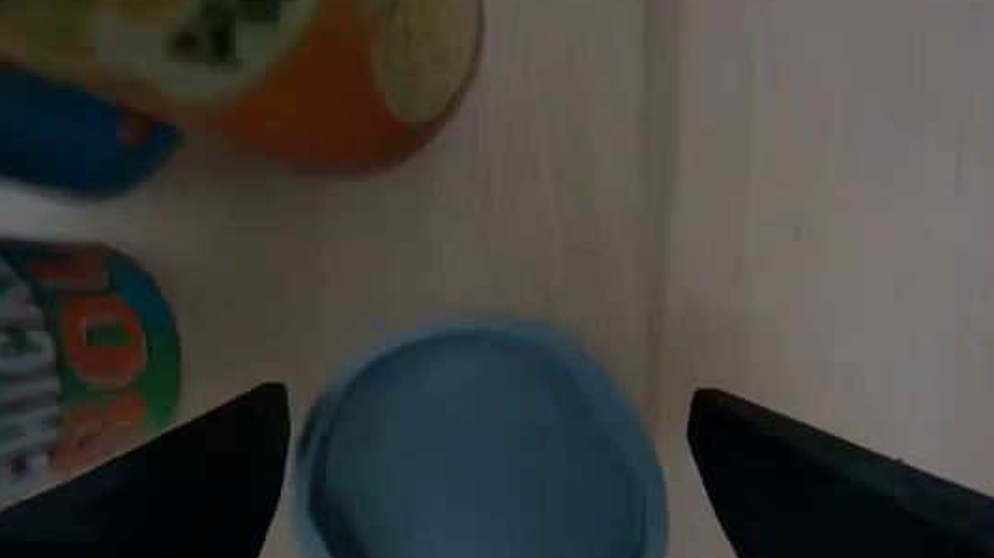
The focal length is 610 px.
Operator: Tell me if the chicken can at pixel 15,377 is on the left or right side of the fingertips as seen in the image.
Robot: left
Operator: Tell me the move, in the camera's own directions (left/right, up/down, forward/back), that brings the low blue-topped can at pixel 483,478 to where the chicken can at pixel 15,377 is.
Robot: left: 7.3 cm; up: 1.8 cm; back: 1.1 cm
